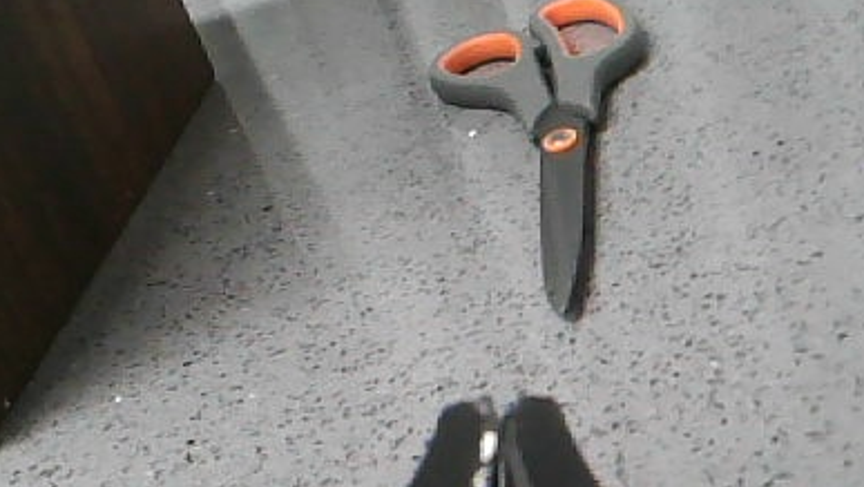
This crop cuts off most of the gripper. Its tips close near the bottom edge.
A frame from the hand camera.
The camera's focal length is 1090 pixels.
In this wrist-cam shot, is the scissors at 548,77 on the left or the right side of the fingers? right
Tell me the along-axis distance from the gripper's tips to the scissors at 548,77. about 28.1 centimetres
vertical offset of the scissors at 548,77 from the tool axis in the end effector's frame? 3.1 centimetres down
